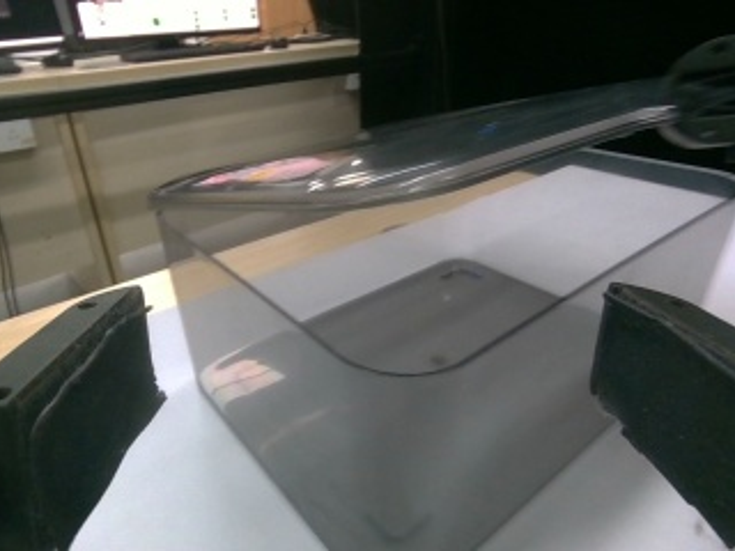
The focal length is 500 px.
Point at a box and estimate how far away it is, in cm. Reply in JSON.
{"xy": [393, 274], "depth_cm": 35.1}
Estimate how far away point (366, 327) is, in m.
0.303
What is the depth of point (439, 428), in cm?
12.6
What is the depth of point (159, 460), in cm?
21.7
